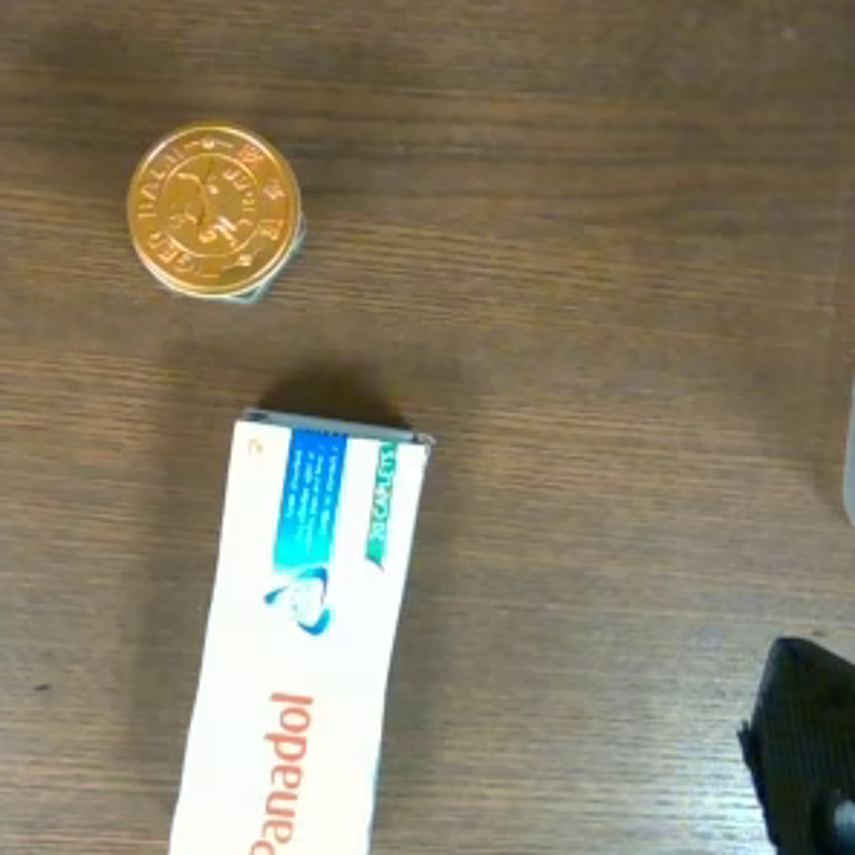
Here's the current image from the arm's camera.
Operator: To get the small gold-capped jar @ [215, 209] to the white Panadol box @ [307, 665], which way does it have to go in the frame: down or up?
Robot: down
Operator: Hey, can you tell me if the small gold-capped jar @ [215, 209] is wider than 60 mm? (yes/no)
Robot: no
